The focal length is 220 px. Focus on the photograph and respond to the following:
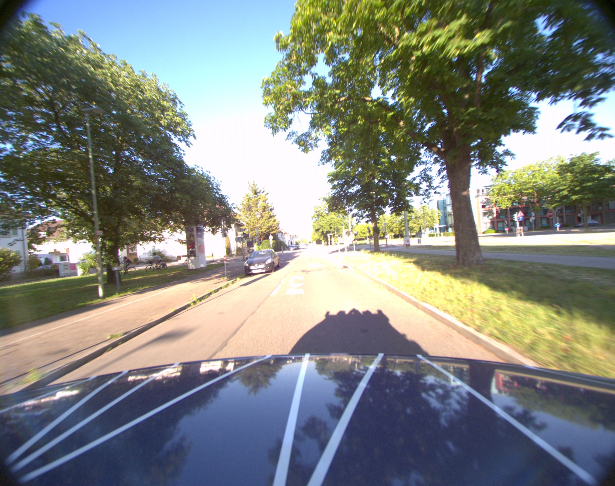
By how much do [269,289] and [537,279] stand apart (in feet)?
26.4

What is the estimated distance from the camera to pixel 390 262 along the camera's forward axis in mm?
12378

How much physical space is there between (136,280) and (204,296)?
1038 centimetres

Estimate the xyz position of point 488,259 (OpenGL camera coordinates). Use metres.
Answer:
(8.26, -0.75, -9.93)

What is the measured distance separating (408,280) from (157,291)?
407 inches

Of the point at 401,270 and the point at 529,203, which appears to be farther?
the point at 529,203

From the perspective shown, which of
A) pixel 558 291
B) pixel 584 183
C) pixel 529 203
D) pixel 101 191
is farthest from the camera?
pixel 529 203

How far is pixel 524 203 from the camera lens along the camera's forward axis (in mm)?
54001

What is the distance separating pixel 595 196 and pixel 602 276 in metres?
30.9

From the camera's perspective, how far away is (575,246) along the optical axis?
12.0 m

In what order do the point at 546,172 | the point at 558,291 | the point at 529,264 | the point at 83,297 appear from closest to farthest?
the point at 558,291 → the point at 529,264 → the point at 83,297 → the point at 546,172

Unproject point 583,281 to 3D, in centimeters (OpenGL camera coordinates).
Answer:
(654, -92, -514)

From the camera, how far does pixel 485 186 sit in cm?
6033

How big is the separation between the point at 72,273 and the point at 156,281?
2374cm

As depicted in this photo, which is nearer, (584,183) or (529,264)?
(529,264)

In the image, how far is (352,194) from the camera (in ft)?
65.7

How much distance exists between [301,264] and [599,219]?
9223 cm

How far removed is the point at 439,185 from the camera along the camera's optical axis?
11126 mm

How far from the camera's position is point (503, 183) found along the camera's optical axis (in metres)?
52.6

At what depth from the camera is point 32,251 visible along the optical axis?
29755mm

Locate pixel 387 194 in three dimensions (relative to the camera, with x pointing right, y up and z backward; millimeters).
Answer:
(6530, 3964, -17803)

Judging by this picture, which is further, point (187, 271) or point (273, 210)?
point (273, 210)

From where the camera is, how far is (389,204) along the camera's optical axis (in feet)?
63.8
